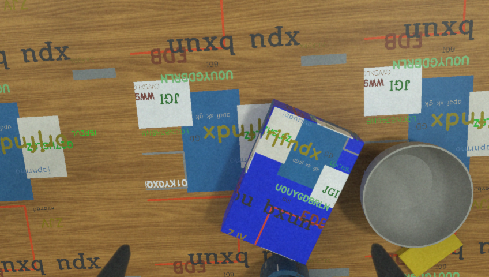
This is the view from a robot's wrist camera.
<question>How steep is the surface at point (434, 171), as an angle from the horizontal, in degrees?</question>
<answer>42 deg.</answer>
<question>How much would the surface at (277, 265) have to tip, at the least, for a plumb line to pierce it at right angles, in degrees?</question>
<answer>89 deg.</answer>
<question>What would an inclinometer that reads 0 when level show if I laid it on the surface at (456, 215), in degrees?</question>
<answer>84 deg.</answer>
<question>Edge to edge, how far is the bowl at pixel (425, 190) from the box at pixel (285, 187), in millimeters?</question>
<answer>16 mm.</answer>
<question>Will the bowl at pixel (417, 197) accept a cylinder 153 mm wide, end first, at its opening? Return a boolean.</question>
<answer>False</answer>
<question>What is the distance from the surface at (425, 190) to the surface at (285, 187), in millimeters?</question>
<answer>145 mm.</answer>
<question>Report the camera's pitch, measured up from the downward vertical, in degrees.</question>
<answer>13 deg.</answer>
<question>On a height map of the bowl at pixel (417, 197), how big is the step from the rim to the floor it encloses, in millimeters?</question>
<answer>42 mm.</answer>
